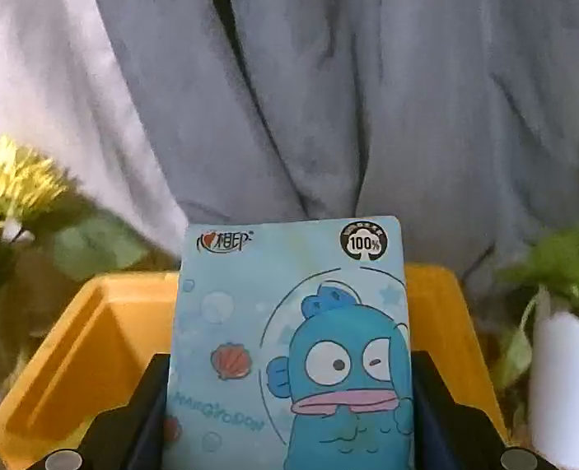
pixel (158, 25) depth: 0.363 metres.
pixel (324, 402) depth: 0.098 metres.
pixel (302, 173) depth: 0.441 metres.
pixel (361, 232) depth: 0.115 metres.
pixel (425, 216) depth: 0.403 metres.
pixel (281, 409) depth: 0.098 metres.
